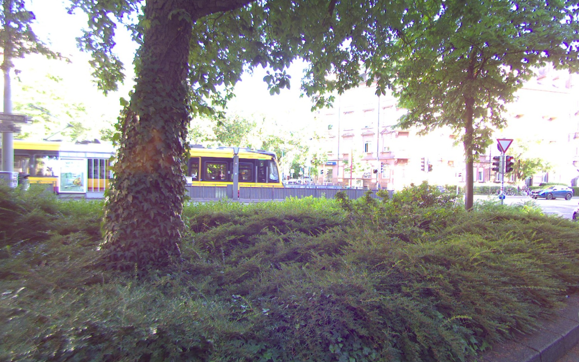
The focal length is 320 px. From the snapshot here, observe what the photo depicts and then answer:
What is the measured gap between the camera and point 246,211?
240 inches

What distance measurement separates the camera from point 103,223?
3.22 metres

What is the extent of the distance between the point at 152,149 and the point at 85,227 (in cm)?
230

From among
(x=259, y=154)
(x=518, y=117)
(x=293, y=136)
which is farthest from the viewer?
(x=518, y=117)

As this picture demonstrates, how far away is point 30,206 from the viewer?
4.97 metres

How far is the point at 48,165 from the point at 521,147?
52203mm

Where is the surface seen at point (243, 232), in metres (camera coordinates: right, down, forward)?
(-0.72, 0.77, 4.91)

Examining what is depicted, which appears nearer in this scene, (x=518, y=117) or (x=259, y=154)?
(x=259, y=154)

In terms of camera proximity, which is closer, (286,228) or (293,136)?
(286,228)

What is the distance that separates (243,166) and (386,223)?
55.9ft

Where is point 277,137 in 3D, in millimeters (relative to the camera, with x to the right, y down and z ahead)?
(-1524, -5298, 39925)

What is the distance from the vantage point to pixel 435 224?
6.05 metres

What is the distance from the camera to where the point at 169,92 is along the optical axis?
11.5 ft

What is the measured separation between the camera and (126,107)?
3290 mm

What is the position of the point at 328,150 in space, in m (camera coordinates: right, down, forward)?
(6.42, -4.82, 51.92)

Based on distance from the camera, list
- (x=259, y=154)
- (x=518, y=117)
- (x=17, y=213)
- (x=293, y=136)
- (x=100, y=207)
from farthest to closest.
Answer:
(x=518, y=117), (x=293, y=136), (x=259, y=154), (x=17, y=213), (x=100, y=207)

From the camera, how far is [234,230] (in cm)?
472

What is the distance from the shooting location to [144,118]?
3.30 metres

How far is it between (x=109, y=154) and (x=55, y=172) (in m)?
17.4

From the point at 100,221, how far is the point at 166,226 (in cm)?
63

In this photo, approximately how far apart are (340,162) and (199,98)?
47859 mm

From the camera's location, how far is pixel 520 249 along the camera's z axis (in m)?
4.15

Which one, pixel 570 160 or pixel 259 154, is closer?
pixel 259 154
